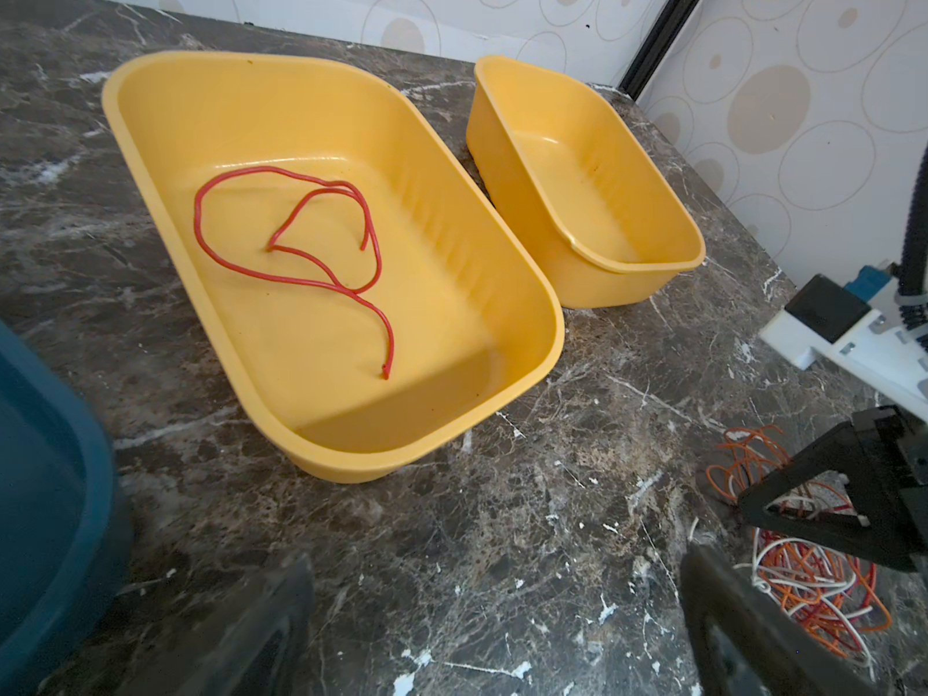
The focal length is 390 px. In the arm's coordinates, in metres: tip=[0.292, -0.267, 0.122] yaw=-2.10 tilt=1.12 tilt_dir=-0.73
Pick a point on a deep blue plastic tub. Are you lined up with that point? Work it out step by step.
Deep blue plastic tub: at (38, 530)
Spot straight below the gripper: (396, 608)
Gap right in the picture ≈ -0.137 m
Gap up in the picture ≈ 0.020 m
Picture right, in the arm's axes = (cos(yaw), sin(yaw)) = (cos(-2.10), sin(-2.10)) = (-0.505, -0.863)
Picture up, in the arm's axes = (-sin(yaw), cos(yaw)) = (0.863, -0.505)
Move = gap right * picture right + gap up * picture up = -0.137 * (-0.505, -0.863) + 0.020 * (0.863, -0.505) = (0.086, 0.108) m
Target = tip + move = (0.292, -0.267) + (0.086, 0.108) = (0.378, -0.159) m
Distance to move = sqrt(0.086^2 + 0.108^2) = 0.138 m
Lined up (within 0.02 m)? 0.138 >= 0.02, so no
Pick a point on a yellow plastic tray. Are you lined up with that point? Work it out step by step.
Yellow plastic tray: at (205, 114)
Spot straight below the gripper: (396, 608)
Gap right in the picture ≈ -0.152 m
Gap up in the picture ≈ 0.225 m
Picture right, in the arm's axes = (cos(yaw), sin(yaw)) = (cos(-2.10), sin(-2.10)) = (-0.505, -0.863)
Picture up, in the arm's axes = (-sin(yaw), cos(yaw)) = (0.863, -0.505)
Move = gap right * picture right + gap up * picture up = -0.152 * (-0.505, -0.863) + 0.225 * (0.863, -0.505) = (0.271, 0.018) m
Target = tip + move = (0.292, -0.267) + (0.271, 0.018) = (0.563, -0.249) m
Distance to move = sqrt(0.271^2 + 0.018^2) = 0.272 m
Lined up (within 0.02 m)? 0.272 >= 0.02, so no
